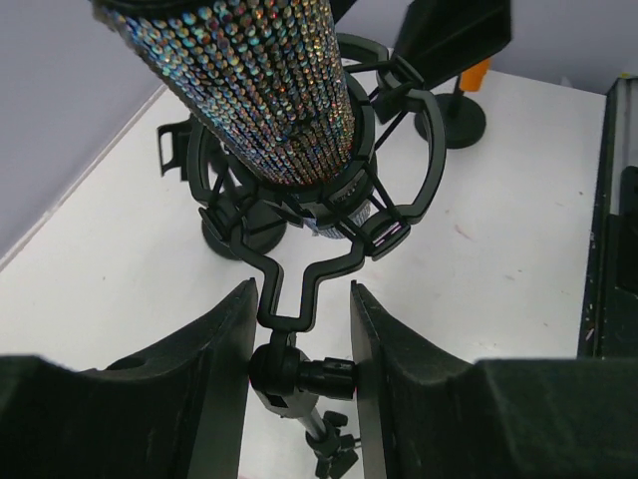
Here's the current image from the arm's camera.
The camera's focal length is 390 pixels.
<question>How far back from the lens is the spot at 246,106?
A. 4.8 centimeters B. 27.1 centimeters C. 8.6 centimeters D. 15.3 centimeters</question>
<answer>C</answer>
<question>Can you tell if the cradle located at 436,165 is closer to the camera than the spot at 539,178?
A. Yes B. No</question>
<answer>A</answer>
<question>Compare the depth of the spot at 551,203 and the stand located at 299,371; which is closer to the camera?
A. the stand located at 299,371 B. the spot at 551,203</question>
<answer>A</answer>
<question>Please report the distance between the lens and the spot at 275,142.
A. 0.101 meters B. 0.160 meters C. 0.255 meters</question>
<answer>A</answer>
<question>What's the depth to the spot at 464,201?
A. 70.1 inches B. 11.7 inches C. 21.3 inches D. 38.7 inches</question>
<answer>C</answer>
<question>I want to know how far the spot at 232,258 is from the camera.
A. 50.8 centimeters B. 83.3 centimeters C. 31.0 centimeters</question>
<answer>A</answer>
